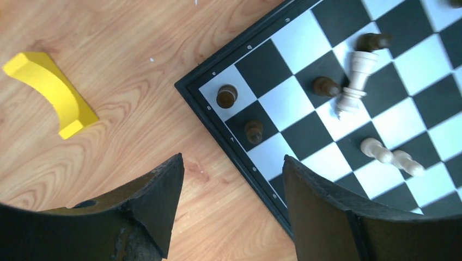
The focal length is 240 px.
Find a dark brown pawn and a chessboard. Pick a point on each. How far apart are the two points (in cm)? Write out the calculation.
Dark brown pawn: at (226, 95), depth: about 17.1 cm
Chessboard: at (294, 49), depth: about 18.8 cm
Gap across the image: about 6.6 cm
Depth gap = 18.8 - 17.1 = 1.7 cm
Distance = sqrt(gap across the image^2 + depth gap^2) = sqrt(6.6^2 + 1.7^2) = 6.8 cm
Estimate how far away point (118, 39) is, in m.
0.208
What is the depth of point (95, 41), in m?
0.209
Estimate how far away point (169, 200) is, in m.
0.114
